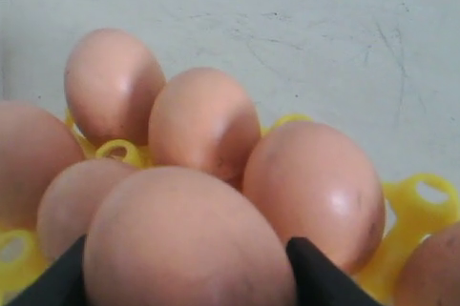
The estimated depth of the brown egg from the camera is 80 mm.
